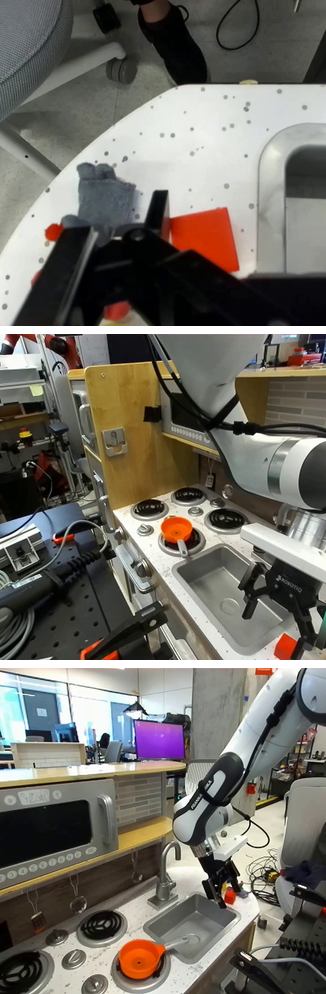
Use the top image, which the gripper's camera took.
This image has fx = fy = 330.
Where along the depth axis is the worktop located at (186,135), counting from the camera (mm)? A rough figure will do.
199 mm
Where along the depth axis is the orange block located at (205,235), counting from the camera (mm)? A rough figure will do.
156 mm
Where along the depth axis is the point at (135,63), counting from the camera (mm)? A rough figure will do.
858 mm
